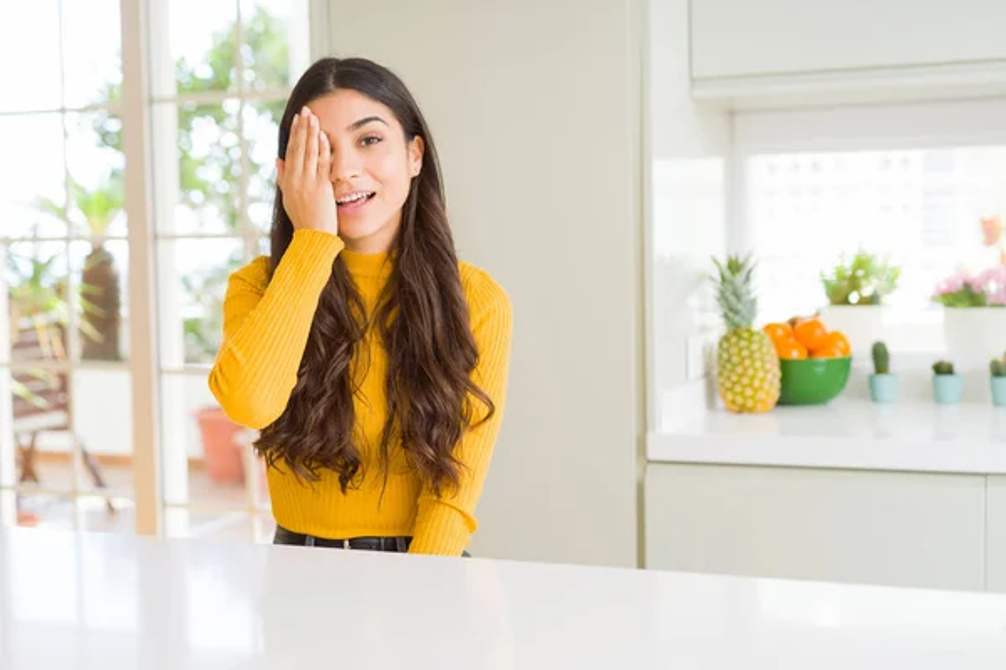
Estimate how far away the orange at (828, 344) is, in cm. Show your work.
Endpoints: (810, 351), (851, 351)
Real span: about 10.1 cm
Span in pixels = 851 - 810 = 41 px
Focal length: about 1140 px
Distance = focal length * real span / span in pixels = 1140 * 10.1 / 41 = 280.8 cm
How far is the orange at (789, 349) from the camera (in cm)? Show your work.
Endpoints: (775, 349), (806, 349)
Real span: about 7.6 cm
Span in pixels = 806 - 775 = 31 px
Distance = focal length * real span / span in pixels = 1140 * 7.6 / 31 = 279.5 cm
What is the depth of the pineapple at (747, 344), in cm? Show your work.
Endpoints: (743, 255), (750, 413)
Real span: about 36.7 cm
Span in pixels = sqrt((750 - 743)^2 + (413 - 255)^2) = 158 px
Distance = focal length * real span / span in pixels = 1140 * 36.7 / 158 = 264.8 cm
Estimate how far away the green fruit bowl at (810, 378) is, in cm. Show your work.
Endpoints: (780, 381), (848, 378)
Real span: about 16.5 cm
Span in pixels = sqrt((848 - 780)^2 + (381 - 378)^2) = 68 px
Distance = focal length * real span / span in pixels = 1140 * 16.5 / 68 = 276.6 cm
